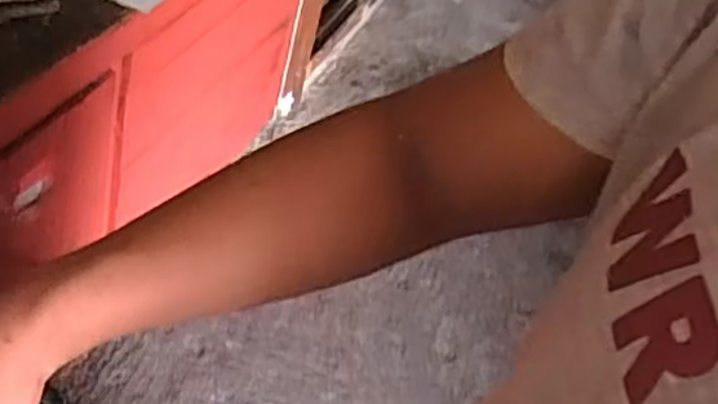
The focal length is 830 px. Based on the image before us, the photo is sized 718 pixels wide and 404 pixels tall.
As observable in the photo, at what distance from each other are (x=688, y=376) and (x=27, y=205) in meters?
0.976

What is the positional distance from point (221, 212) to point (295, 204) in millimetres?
36

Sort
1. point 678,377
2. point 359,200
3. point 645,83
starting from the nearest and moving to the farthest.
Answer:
point 678,377 < point 645,83 < point 359,200

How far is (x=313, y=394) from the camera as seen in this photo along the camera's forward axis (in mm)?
1558

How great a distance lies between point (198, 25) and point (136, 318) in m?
1.010

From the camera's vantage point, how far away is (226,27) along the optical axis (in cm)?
144.4

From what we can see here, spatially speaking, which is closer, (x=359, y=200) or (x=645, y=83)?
(x=645, y=83)

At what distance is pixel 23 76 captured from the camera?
96.8 centimetres

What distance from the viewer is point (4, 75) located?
95.3 cm

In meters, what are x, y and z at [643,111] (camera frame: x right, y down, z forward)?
(0.094, -0.032, 0.318)

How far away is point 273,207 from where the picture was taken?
0.413 metres

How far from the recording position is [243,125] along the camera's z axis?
6.007ft

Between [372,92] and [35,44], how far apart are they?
1.358 meters

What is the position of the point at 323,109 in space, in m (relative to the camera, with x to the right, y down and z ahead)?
(-0.099, -0.238, 2.146)

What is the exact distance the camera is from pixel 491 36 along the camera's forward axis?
263.9 centimetres

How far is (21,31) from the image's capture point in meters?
1.006

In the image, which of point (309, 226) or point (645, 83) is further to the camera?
point (309, 226)

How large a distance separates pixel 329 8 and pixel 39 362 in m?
1.858

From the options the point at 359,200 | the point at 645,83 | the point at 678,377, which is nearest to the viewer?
the point at 678,377

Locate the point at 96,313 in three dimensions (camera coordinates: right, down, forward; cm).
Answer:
(-12.7, 5.4, 38.9)

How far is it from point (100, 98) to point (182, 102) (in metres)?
0.327

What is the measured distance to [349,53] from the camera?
223.7 centimetres
